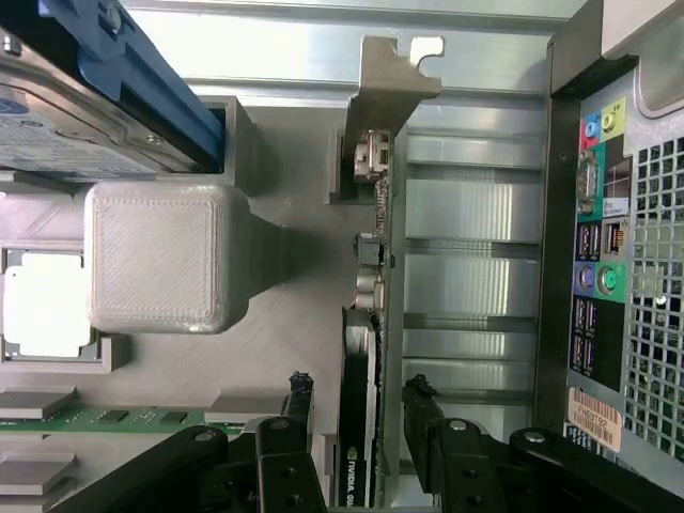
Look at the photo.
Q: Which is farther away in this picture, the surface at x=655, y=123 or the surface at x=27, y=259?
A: the surface at x=27, y=259
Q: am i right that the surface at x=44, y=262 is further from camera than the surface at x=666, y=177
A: yes
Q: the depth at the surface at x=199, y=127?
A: 155 mm
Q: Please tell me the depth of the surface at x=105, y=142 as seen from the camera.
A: 135 mm
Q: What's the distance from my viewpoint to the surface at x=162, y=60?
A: 119 mm
